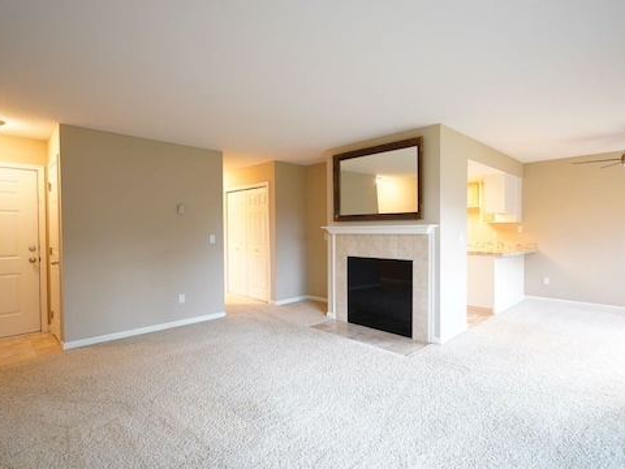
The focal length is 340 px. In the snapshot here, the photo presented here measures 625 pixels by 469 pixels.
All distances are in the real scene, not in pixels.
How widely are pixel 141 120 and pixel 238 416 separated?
314 centimetres

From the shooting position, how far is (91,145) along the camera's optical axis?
13.7 ft

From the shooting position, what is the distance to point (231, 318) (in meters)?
5.14

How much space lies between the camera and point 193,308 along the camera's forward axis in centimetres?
499

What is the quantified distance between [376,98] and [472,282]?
361cm

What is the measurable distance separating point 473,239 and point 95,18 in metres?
6.36

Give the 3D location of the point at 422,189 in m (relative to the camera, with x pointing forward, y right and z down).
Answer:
(3.93, 1.30, -0.53)

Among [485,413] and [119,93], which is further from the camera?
[119,93]

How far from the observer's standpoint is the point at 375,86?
283 centimetres

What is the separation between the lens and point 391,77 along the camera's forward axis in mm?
2655

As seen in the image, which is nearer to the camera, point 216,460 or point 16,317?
point 216,460

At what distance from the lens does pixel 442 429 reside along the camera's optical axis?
2.18 meters

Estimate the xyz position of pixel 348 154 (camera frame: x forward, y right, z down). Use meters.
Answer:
(4.74, 0.52, -1.12)

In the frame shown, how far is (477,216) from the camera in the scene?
6.40 meters

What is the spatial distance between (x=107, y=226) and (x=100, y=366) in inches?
64.2

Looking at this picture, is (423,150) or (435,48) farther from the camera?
(423,150)

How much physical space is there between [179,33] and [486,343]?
4.05 m

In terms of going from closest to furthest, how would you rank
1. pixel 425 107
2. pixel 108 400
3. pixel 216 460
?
pixel 216 460 → pixel 108 400 → pixel 425 107

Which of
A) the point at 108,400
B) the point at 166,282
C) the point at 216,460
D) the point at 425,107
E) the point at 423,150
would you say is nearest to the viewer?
the point at 216,460

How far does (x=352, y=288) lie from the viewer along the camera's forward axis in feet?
16.0

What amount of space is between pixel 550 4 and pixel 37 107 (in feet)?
13.8

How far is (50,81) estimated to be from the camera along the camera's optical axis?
9.47ft

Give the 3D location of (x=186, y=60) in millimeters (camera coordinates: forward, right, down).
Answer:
(2477, -862, -1213)
